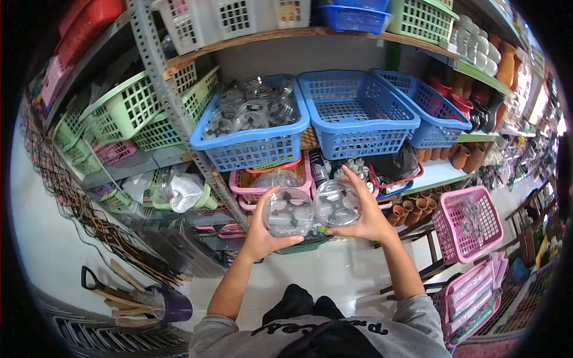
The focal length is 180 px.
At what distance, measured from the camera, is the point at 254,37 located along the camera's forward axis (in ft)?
0.966

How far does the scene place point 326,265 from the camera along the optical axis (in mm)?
1272

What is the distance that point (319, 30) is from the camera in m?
0.291

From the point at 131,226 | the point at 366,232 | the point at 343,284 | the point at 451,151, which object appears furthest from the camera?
the point at 343,284

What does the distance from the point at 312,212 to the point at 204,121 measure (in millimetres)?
408

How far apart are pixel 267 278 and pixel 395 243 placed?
1.214 meters

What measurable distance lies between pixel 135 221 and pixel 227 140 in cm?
93.3

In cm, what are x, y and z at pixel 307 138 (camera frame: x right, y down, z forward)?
(5.4, -12.6, 58.4)

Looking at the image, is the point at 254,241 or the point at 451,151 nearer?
the point at 254,241

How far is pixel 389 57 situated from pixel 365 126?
1.997 feet

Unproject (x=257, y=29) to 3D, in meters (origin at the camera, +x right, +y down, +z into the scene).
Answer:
(-0.068, -0.307, 0.281)

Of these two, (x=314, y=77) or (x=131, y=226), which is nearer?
(x=314, y=77)

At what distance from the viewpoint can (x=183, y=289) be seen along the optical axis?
44.81 inches

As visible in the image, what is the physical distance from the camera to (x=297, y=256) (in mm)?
1337

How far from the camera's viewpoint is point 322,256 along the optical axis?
1323 millimetres

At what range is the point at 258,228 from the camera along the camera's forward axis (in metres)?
0.310

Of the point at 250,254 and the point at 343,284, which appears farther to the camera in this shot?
the point at 343,284

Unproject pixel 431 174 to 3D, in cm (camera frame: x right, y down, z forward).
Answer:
(88.5, -1.6, 89.8)

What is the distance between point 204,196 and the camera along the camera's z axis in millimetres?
601

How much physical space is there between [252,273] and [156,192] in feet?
3.214

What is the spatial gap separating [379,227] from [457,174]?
1.181 meters

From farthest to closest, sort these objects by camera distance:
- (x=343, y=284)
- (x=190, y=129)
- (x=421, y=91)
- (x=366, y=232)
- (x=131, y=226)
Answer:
1. (x=343, y=284)
2. (x=131, y=226)
3. (x=421, y=91)
4. (x=190, y=129)
5. (x=366, y=232)

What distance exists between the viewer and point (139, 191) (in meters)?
0.560
